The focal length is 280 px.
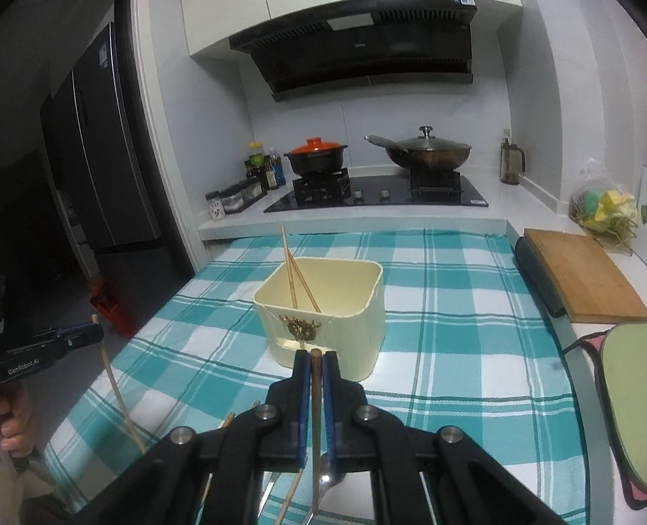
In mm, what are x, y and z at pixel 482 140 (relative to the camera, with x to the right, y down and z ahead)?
(708, -558, 990)

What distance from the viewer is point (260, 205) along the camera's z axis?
3.431 feet

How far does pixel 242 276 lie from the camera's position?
67.8cm

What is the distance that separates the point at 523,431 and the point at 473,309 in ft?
0.80

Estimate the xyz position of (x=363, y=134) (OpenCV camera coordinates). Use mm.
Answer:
(186, -589, 1158)

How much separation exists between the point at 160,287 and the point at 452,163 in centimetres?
130.4

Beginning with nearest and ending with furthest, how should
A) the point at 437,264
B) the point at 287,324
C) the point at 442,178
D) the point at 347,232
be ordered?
1. the point at 287,324
2. the point at 437,264
3. the point at 347,232
4. the point at 442,178

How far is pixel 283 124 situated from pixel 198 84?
48.0 centimetres

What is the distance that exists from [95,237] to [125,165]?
2.179 ft

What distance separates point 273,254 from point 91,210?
3.816 feet

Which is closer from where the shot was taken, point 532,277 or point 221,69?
point 532,277

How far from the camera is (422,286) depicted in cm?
52.1

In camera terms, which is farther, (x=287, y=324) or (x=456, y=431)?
(x=287, y=324)

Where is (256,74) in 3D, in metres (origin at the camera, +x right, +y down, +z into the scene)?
(-0.325, -0.956, 1.115)

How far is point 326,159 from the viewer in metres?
0.95

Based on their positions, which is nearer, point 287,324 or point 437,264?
point 287,324

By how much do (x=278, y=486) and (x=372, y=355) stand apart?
0.21 m

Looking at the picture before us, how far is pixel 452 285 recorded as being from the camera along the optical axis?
0.50m

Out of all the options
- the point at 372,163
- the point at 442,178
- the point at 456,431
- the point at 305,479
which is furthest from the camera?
the point at 372,163

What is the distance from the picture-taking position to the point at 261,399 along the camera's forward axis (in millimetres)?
345

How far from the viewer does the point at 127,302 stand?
4.483 ft

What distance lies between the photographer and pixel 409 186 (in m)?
0.94

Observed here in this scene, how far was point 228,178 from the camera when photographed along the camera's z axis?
3.647ft
